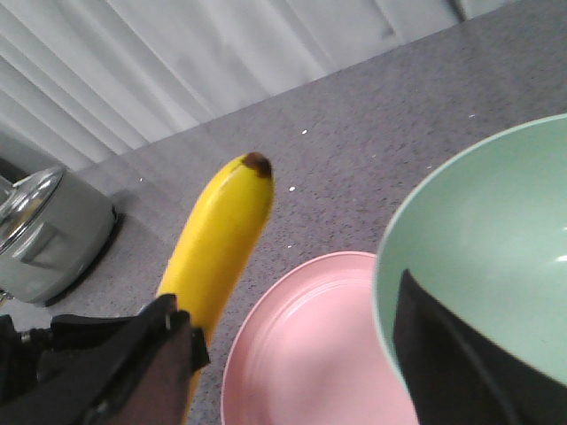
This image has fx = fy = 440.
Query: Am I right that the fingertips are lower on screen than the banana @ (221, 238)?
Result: Yes.
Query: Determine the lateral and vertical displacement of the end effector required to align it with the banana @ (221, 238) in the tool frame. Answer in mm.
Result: It's 35 millimeters to the left and 28 millimeters down.
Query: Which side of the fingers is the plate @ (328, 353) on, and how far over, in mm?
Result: Close to 35 millimeters to the right.
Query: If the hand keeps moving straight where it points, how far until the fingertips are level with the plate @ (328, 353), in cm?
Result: Looks like 20.2 centimeters.
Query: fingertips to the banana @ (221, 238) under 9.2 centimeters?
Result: no
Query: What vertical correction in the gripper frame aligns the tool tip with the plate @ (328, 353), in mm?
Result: The up/down move of the end effector in its own frame that lines it up with the plate @ (328, 353) is 177 millimeters down.
